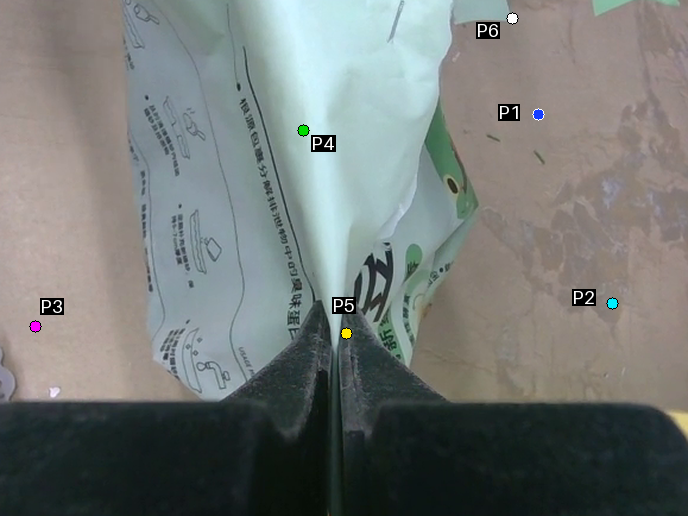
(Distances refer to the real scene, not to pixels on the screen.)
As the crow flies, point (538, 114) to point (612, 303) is 13.6 cm.
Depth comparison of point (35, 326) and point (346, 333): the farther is point (35, 326).
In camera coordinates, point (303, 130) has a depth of 11.3 cm.
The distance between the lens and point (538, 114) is 35.2 cm.
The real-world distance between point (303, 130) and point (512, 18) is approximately 31.1 cm.
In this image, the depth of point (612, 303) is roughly 33.8 cm.
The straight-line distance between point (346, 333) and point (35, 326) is 23.5 cm.
